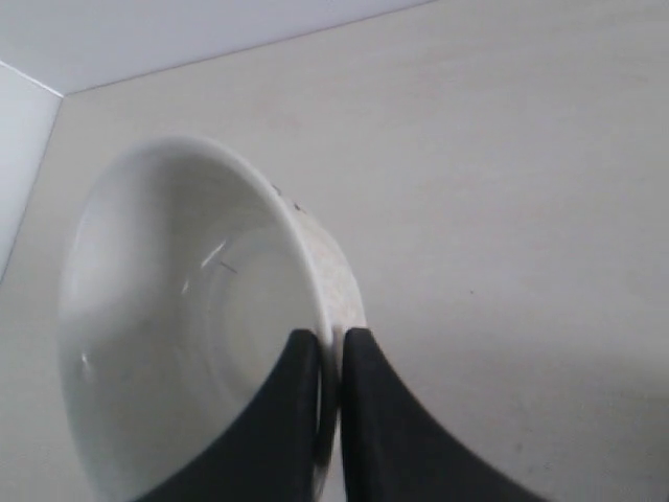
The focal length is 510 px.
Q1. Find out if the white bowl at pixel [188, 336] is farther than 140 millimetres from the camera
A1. Yes.

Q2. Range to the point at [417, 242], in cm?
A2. 36.7 centimetres.

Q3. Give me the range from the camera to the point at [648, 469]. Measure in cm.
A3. 26.1 centimetres.

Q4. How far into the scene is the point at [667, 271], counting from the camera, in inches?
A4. 11.1 inches.

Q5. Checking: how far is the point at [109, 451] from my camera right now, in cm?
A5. 16.3 centimetres.

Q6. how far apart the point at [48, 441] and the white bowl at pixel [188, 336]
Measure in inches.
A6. 17.1 inches.

